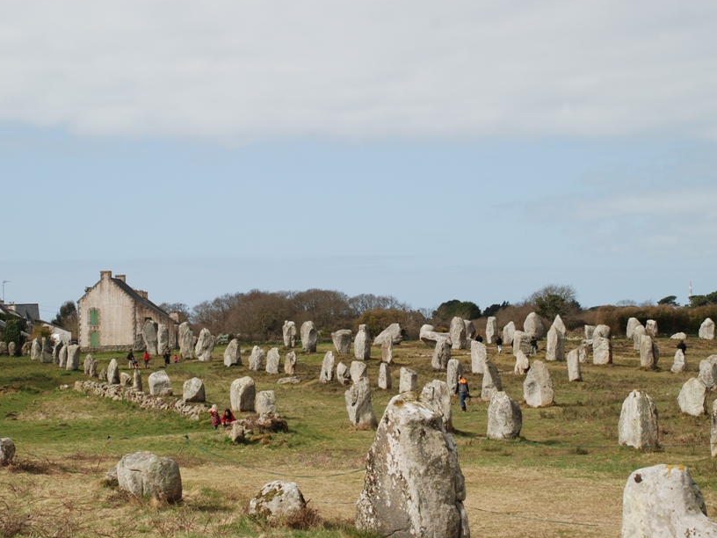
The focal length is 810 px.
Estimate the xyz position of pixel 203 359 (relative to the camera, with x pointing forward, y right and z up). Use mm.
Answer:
(45606, -8755, -5089)

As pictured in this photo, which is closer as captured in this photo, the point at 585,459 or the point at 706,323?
the point at 585,459

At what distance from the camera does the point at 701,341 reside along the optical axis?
4817 centimetres

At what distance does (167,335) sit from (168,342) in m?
0.60

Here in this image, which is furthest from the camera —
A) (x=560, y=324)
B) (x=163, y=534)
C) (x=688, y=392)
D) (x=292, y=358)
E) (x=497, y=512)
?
(x=560, y=324)

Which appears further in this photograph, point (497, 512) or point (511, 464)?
point (511, 464)

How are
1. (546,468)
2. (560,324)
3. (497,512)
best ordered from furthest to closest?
(560,324) > (546,468) > (497,512)

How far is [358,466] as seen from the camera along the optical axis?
1621cm

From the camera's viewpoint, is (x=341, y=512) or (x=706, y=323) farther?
(x=706, y=323)

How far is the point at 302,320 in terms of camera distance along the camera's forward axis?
262 feet

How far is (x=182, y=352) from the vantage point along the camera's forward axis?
49021 mm

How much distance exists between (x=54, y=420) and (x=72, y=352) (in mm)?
19417

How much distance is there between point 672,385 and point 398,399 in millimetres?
22645

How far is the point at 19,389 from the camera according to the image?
3250cm

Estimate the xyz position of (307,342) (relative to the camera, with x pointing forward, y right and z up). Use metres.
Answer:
(46.42, -2.96, -4.22)

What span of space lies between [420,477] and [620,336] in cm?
5316

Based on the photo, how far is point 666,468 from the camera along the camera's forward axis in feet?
23.1

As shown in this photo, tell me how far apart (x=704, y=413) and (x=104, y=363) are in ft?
110

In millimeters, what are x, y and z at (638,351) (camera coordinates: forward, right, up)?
(41379, 14369, -4222)

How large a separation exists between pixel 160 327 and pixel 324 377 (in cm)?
2095

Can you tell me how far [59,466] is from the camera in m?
15.1

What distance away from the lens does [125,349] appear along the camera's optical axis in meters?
57.3

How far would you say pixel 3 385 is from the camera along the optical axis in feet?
114
